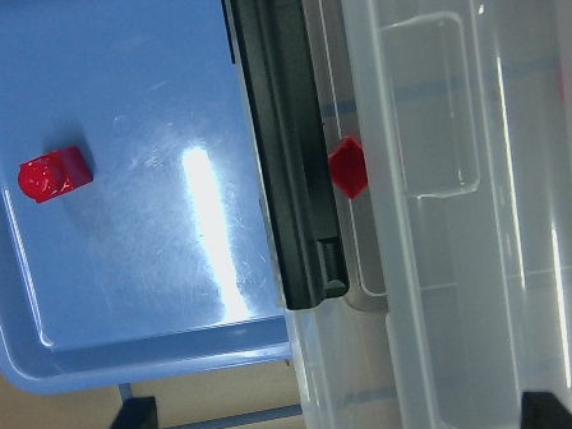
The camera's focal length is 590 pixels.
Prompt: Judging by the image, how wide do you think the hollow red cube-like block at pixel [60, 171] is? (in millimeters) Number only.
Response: 30

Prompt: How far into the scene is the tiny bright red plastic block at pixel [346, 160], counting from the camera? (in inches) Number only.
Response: 15.5

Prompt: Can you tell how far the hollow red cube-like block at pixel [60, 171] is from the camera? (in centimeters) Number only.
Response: 42.3

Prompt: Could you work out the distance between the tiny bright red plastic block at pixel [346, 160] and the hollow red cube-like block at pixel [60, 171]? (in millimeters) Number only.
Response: 204

